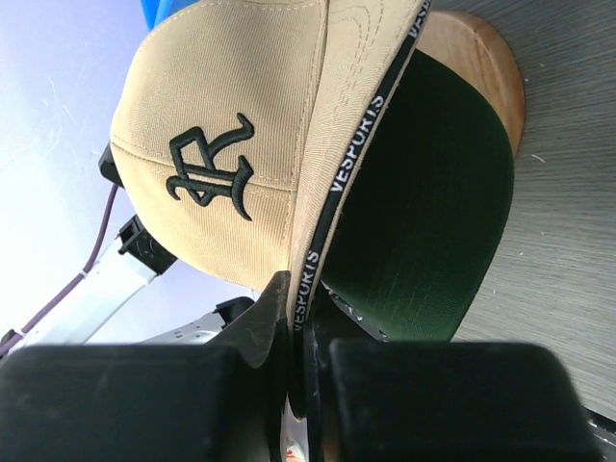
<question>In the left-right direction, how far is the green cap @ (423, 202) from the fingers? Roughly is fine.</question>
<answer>Estimate: 50 millimetres to the right.</answer>
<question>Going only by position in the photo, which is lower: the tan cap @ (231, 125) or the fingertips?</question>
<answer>In the photo, the fingertips appear lower than the tan cap @ (231, 125).</answer>
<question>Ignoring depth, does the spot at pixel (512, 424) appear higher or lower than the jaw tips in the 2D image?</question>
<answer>In the 2D image, the spot at pixel (512, 424) appears lower than the jaw tips.</answer>
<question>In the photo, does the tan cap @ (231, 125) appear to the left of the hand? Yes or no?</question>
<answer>Yes</answer>
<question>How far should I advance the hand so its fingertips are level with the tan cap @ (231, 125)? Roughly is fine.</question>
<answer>Around 45 millimetres forward.</answer>
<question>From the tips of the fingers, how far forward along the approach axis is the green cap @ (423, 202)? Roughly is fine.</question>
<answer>24 millimetres or so.</answer>
